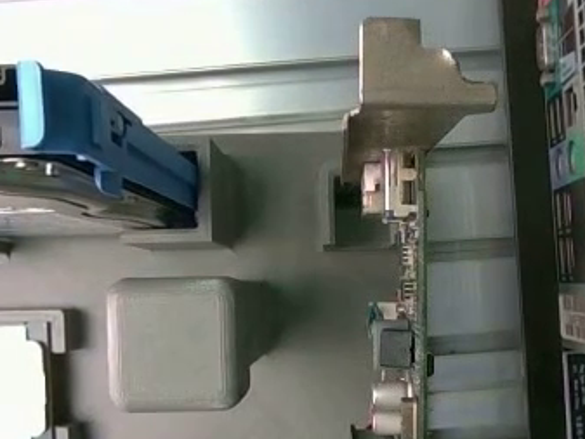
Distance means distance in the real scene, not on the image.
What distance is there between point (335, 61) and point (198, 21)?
~2.4 in

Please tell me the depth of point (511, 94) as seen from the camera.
~10.7 in

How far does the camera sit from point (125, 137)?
~6.8 in

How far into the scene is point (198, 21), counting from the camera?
~12.0 in

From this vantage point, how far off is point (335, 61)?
~11.7 in

